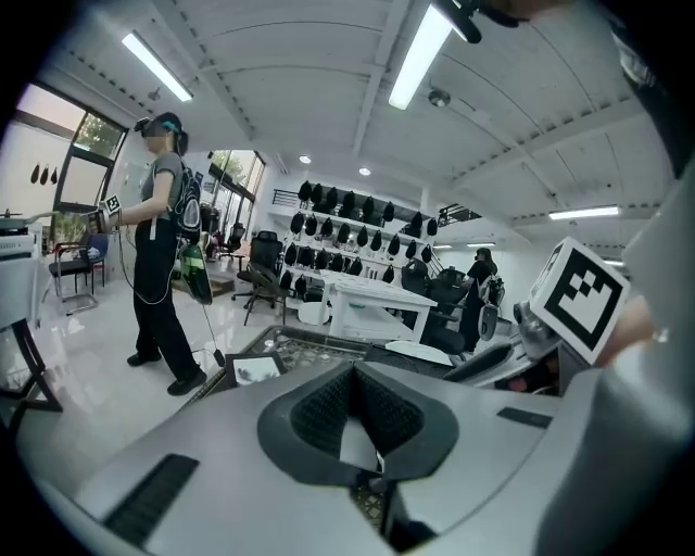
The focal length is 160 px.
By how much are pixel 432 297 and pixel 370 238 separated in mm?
1077

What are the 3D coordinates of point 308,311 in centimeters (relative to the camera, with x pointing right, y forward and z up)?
(-52.6, 202.6, -39.5)

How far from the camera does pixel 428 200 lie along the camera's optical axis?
2.63 metres

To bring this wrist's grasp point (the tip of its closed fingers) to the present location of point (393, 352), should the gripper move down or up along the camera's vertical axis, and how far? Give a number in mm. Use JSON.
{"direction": "down", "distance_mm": 110}

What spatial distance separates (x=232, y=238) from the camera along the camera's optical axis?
152.31 inches

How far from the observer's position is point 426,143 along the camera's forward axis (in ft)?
6.06

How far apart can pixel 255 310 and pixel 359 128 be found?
279.0 centimetres

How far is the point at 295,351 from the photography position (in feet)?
1.33

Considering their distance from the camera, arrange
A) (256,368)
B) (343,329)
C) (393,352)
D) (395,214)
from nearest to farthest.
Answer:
(256,368) < (393,352) < (343,329) < (395,214)

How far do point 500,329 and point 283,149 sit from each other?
591.1cm

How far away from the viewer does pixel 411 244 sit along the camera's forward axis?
216.3 centimetres

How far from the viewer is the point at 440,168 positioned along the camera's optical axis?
2.31 metres

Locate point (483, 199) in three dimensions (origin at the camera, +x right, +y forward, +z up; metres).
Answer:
(2.737, 2.625, 1.664)

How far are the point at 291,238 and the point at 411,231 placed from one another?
1.66 metres

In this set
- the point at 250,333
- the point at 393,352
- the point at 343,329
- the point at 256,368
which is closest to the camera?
the point at 256,368

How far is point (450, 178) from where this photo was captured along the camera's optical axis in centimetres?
247.0

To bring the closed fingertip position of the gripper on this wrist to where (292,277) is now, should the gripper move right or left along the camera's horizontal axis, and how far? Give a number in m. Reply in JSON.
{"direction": "left", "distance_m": 0.743}

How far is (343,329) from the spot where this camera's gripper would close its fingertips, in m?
0.74

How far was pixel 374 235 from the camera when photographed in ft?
6.93

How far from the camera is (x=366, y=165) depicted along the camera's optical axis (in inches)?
97.94

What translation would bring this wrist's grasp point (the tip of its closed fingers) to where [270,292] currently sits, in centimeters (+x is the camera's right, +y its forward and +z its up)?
(-81.4, 145.7, -7.5)

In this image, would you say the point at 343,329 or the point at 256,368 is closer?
the point at 256,368

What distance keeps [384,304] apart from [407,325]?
2.309 feet

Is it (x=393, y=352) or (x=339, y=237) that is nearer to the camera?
(x=393, y=352)

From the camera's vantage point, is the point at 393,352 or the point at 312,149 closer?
the point at 393,352

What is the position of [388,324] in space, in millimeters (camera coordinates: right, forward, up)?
(238, 1004, -280)

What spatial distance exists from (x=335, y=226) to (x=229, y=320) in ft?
5.62
